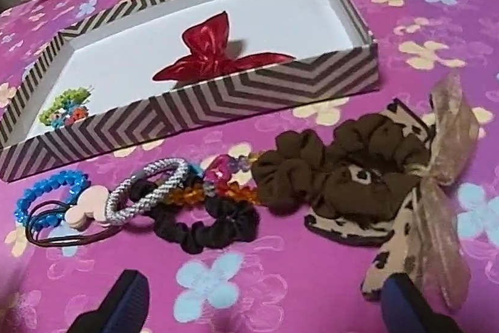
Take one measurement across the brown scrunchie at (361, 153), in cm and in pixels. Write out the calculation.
True size ~ 8.4 cm
Edges: (258, 193), (429, 156)
Size in pixels = sqrt((429 - 258)**2 + (193 - 156)**2) = 175 px
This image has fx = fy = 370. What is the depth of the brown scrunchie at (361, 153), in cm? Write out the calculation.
Depth = focal length * true size / size in pixels = 370 * 8.4 / 175 = 17.8 cm
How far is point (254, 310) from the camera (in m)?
0.164
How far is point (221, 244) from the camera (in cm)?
18.7
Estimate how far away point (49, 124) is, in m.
0.316
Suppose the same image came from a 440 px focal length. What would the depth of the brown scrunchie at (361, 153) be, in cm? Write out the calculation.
Depth = focal length * true size / size in pixels = 440 * 8.4 / 175 = 21.1 cm
